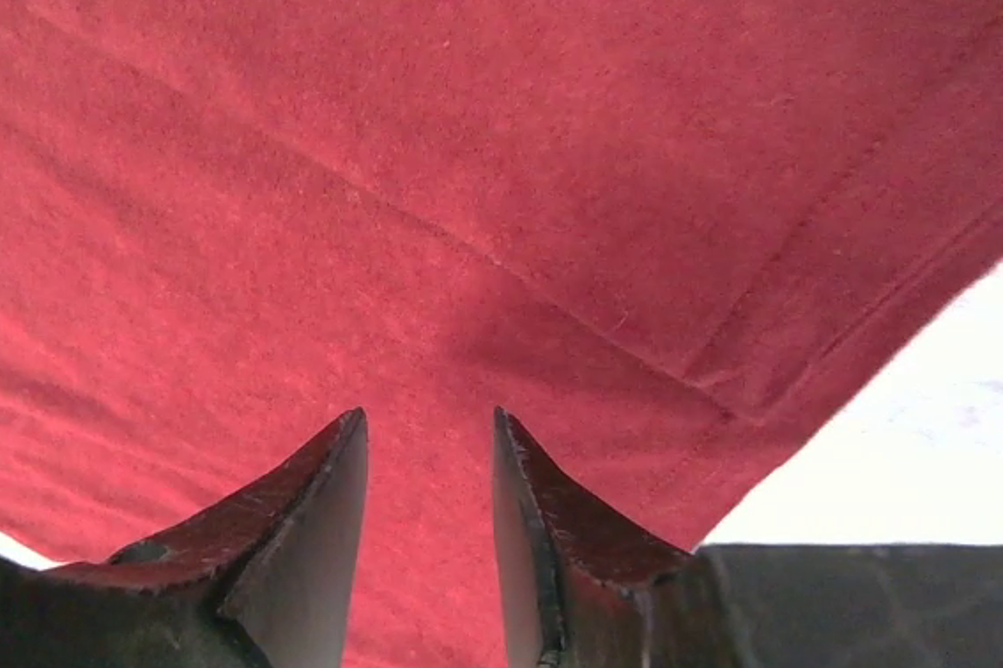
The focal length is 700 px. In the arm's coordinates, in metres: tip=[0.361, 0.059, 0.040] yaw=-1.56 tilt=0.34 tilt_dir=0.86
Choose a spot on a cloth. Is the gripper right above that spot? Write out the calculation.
Cloth: pixel (402, 152)
Spot straight below the gripper: (459, 353)
Error right in the image ≈ -0.011 m
Error up in the image ≈ 0.050 m
Image right, in the arm's axes = (cos(yaw), sin(yaw)) = (cos(-1.56), sin(-1.56)) = (0.011, -1.000)
Image up, in the arm's axes = (-sin(yaw), cos(yaw)) = (1.000, 0.011)
Move = error right · image right + error up · image up = -0.011 · (0.011, -1.000) + 0.050 · (1.000, 0.011) = (0.050, 0.012) m
Target = tip + move = (0.361, 0.059) + (0.050, 0.012) = (0.411, 0.071) m
Length of the move = √(0.050² + 0.012²) = 0.051 m
Lined up (within 0.02 m)? 0.051 ≥ 0.02, so no
